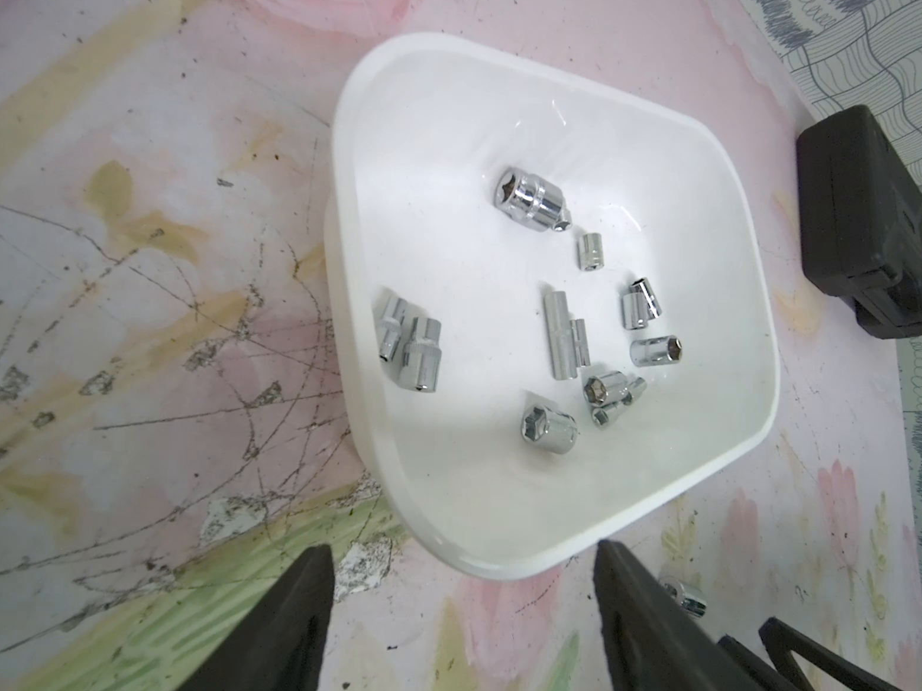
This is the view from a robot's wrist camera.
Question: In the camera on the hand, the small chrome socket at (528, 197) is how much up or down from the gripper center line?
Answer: up by 0.058m

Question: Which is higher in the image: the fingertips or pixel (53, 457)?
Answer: pixel (53, 457)

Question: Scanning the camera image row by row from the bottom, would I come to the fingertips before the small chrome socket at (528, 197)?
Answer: yes

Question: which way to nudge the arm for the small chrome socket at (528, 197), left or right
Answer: right

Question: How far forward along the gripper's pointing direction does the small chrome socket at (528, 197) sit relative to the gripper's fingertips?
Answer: 0.155m

